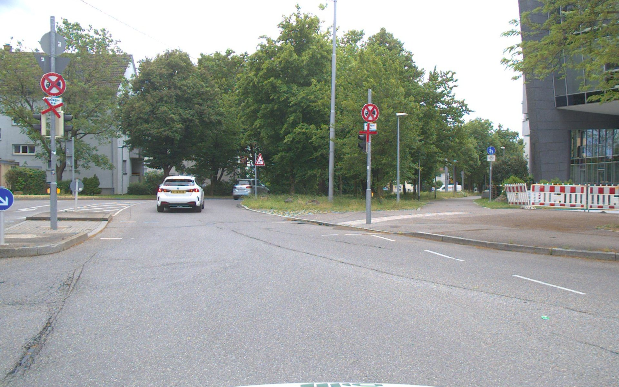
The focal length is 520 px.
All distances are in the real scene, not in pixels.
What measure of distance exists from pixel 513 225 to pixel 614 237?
2.92 metres

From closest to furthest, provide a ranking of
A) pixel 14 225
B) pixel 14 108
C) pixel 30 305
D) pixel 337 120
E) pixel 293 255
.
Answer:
pixel 30 305 < pixel 293 255 < pixel 14 225 < pixel 337 120 < pixel 14 108

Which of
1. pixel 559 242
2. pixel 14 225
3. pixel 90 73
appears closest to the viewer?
pixel 559 242

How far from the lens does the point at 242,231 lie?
48.4ft

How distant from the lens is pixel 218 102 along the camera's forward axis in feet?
140

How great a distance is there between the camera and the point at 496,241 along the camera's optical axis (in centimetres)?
1214

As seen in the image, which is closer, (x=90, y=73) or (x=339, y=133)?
(x=339, y=133)

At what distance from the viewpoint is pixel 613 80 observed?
56.4 ft

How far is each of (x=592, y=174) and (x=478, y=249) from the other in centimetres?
3760

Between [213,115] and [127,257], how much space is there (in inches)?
1295

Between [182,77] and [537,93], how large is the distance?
2615 centimetres

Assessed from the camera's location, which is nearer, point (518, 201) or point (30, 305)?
point (30, 305)

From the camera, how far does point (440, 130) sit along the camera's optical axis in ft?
140

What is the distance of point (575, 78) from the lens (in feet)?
55.4

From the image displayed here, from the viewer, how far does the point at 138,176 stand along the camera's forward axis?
6101 centimetres

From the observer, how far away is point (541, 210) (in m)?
20.7

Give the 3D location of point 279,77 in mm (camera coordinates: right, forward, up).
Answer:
(-2340, 34118, 7031)

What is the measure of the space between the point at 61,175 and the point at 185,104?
13734 millimetres

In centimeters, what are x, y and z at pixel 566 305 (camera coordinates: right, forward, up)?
(305, 631, -134)

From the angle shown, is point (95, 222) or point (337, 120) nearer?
point (95, 222)

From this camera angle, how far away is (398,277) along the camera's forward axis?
7.98 m

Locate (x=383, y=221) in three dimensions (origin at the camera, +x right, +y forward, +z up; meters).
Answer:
(2.31, 17.35, -0.99)

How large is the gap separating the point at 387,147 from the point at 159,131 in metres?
20.7
